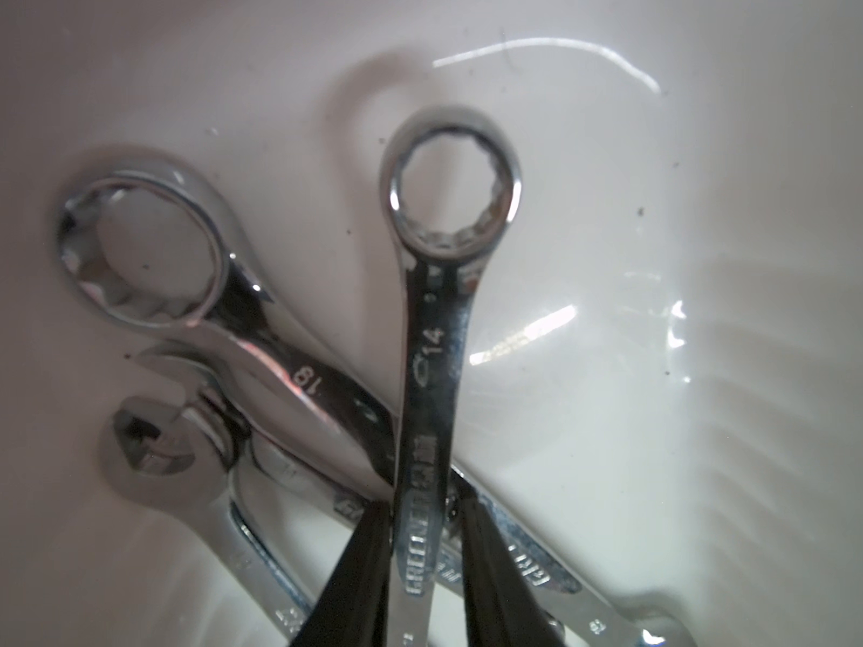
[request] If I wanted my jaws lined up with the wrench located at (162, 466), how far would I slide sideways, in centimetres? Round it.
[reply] left 6 cm
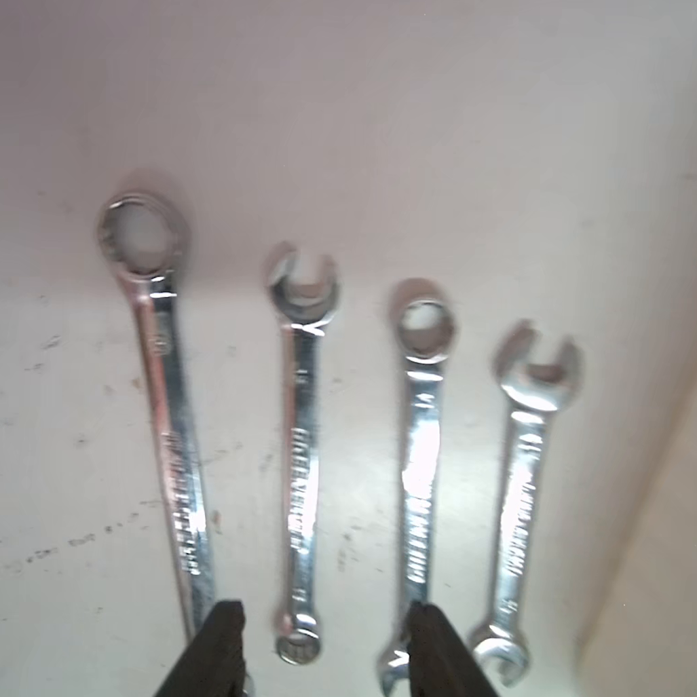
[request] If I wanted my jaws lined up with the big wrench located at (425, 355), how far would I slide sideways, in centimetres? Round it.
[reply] right 4 cm
